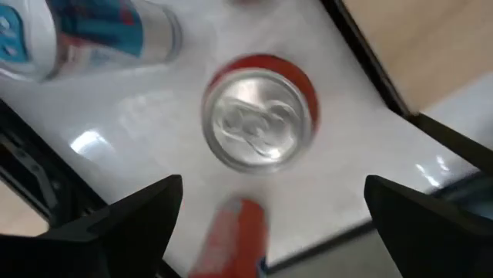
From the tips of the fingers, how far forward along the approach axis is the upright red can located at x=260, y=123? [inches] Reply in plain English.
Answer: Moving straight along its axis, the tool tip reaches the level of the upright red can located at x=260, y=123 after 0.8in.
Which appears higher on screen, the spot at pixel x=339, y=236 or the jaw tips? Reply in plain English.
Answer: The jaw tips are higher in the photo.
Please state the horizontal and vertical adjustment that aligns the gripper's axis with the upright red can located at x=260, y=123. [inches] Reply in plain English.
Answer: To center the upright red can located at x=260, y=123 on the tool axis, the gripper moves 0.2in to the left and 0.9in up.
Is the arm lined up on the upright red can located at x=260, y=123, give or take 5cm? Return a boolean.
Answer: True
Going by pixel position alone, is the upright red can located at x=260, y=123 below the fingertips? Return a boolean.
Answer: False.
